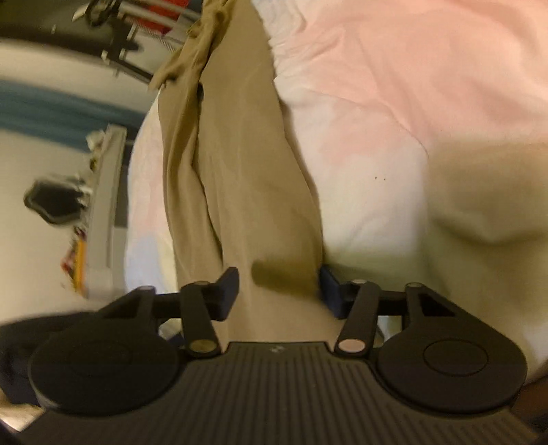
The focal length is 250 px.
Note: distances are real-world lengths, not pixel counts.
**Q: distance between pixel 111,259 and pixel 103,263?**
51 mm or so.

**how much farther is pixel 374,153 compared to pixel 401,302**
It's 69 mm deeper.

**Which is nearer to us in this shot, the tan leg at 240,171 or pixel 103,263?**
I'd say the tan leg at 240,171.

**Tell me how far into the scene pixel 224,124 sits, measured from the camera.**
Looks like 264 mm.

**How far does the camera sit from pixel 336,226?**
166 mm.

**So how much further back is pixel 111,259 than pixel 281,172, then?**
Looks like 927 mm.

